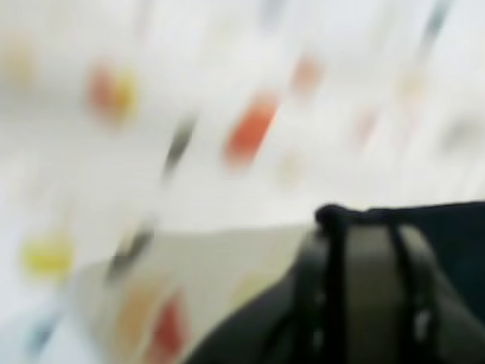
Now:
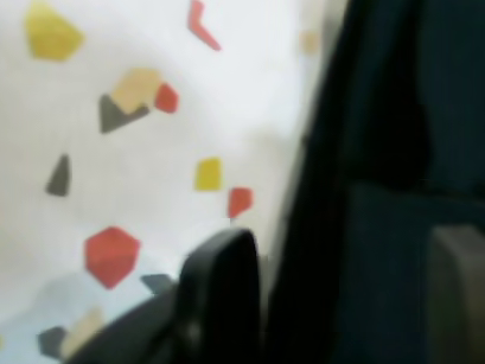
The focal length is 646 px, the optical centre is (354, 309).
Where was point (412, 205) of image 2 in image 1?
out of view
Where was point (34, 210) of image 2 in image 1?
out of view
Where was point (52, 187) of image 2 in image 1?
out of view
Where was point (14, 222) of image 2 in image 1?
out of view
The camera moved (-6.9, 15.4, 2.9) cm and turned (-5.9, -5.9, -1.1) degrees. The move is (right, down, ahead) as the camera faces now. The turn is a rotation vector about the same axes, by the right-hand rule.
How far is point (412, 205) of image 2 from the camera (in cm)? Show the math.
In image 1: out of view, so can't triangulate
Estimated depth ≈ 15.3 cm
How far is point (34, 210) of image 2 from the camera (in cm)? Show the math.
In image 1: out of view, so can't triangulate
Estimated depth ≈ 15.2 cm
